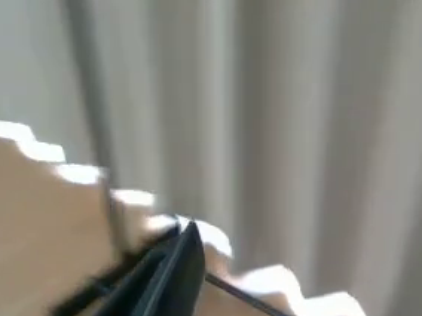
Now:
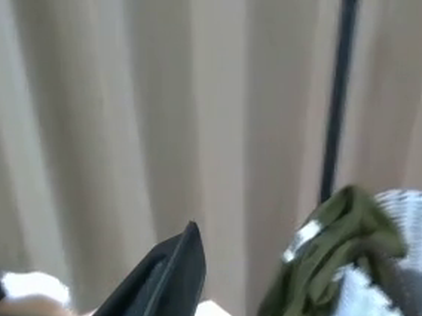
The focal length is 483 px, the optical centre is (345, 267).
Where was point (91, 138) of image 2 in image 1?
[279, 122]
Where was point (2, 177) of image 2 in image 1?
[197, 138]
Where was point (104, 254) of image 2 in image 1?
[267, 227]
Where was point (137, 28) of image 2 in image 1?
[348, 23]
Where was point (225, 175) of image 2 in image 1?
[398, 189]
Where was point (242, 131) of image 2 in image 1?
out of view
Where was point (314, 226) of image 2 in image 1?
out of view
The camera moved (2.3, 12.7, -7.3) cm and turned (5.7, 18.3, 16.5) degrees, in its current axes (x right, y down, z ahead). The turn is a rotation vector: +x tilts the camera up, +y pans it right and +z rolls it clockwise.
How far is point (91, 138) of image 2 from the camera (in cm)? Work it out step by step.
Match in image 1: (279, 122)
Lens distortion: small
Corrected for the turn = (279, 122) rotated by (-5.7, -18.3, -16.5) degrees = (77, 210)
Disparity in y = 210 - 138 = 72 px
Pixels from centre = 210 - 267 = -57 px
Depth = (focal length × move down - pixels from centre × move ahead) / disparity = (483 × 12.7 - (-57) × (-7.3)) / 72 = (6134.1 - 416.1) / 72 = 5718 / 72 = 79.4 cm
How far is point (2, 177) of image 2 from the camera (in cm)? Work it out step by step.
Match in image 1: (197, 138)
Lens distortion: too large to triangulate
Depth ≈ 83.0 cm
